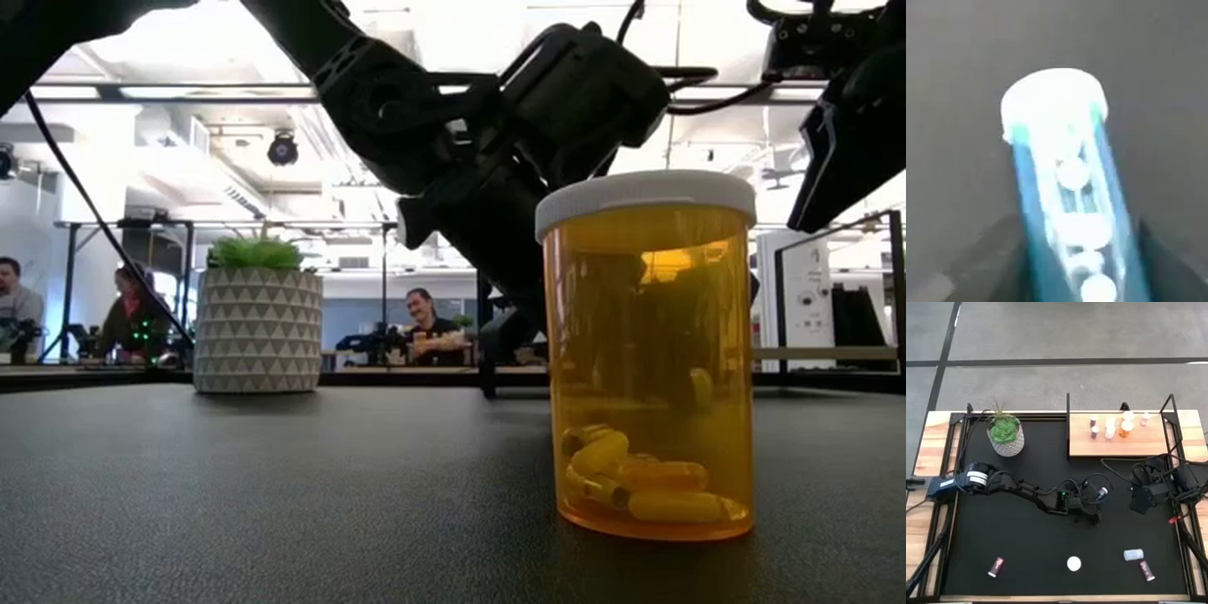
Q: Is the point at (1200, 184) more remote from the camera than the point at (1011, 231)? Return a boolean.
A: true
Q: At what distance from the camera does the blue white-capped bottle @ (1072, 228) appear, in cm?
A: roughly 9.3 cm
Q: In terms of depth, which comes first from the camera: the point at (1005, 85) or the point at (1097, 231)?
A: the point at (1097, 231)
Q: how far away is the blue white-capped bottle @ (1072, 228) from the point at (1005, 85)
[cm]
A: roughly 5.9 cm
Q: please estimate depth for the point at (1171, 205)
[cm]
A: roughly 11.5 cm
